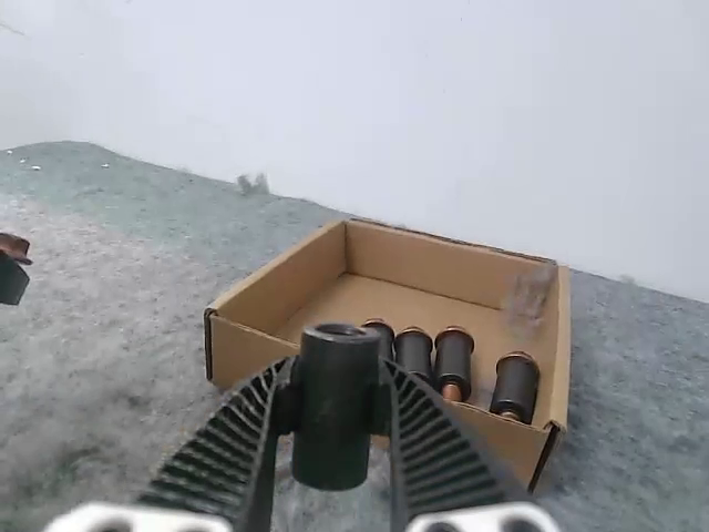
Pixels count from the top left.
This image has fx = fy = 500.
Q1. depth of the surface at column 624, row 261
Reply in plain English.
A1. It's 42.4 centimeters away.

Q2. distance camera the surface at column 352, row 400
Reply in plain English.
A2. It's roughly 11.5 centimeters from the lens.

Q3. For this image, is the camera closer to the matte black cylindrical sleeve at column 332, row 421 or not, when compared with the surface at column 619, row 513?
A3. yes

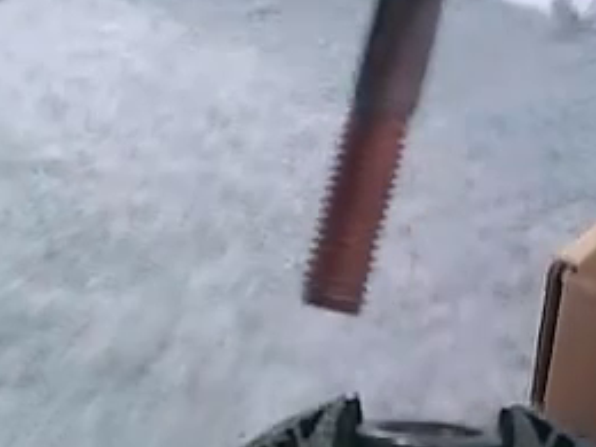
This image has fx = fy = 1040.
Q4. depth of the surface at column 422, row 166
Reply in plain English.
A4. It's 37.3 centimeters away.

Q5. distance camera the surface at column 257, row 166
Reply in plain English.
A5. It's roughly 36.5 centimeters from the lens.

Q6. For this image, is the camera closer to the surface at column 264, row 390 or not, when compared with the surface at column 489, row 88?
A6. yes

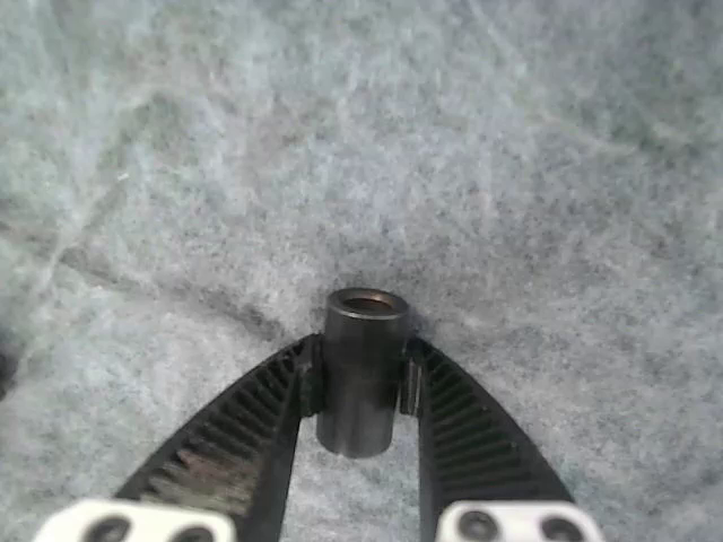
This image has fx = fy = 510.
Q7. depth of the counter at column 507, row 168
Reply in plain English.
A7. It's 11.2 centimeters away.

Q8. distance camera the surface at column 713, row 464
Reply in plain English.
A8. It's roughly 13.6 centimeters from the lens.

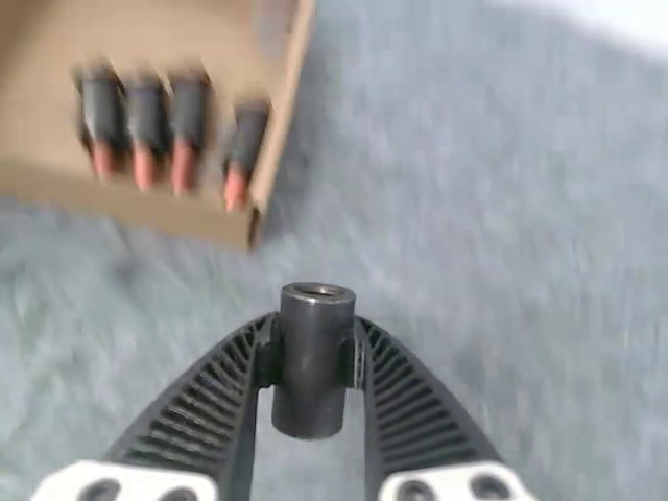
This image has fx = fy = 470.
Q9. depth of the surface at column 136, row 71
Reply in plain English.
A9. It's 27.1 centimeters away.

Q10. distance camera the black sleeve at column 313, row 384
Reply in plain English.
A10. It's roughly 11.8 centimeters from the lens.

